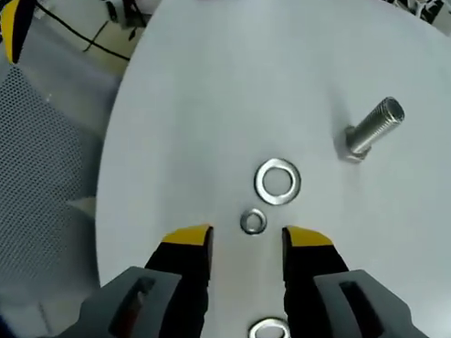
(1) Suppose the grey threaded steel bolt at pixel (374, 129) was accidentally set down in the small silver steel washer at pixel (254, 222)'s spot. To return it, should it go right or left in this view?
Solution: right
(2) With the camera looking straight north, which compass direction, west or east, leads from the grey threaded steel bolt at pixel (374, 129) toward the small silver steel washer at pixel (254, 222)?
Solution: west
(3) Trimming the picture strip by strip from its bottom, does the grey threaded steel bolt at pixel (374, 129) survive longer than the small silver steel washer at pixel (254, 222)?
Solution: yes
